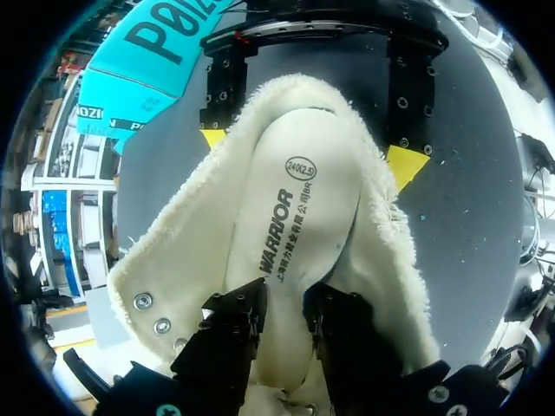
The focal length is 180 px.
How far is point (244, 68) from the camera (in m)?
0.078
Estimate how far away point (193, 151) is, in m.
0.160
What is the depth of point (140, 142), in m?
0.234
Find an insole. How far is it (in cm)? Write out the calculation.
Position in the image: (301, 191)
Edge pixels: (234, 230), (336, 259)
Span in pixels = √((336 - 234)² + (259 - 230)²) = 106 px
Real span ≈ 6.1 cm
Depth = focal length · real span / span in pixels = 180 · 6.1 / 106 = 10.4 cm
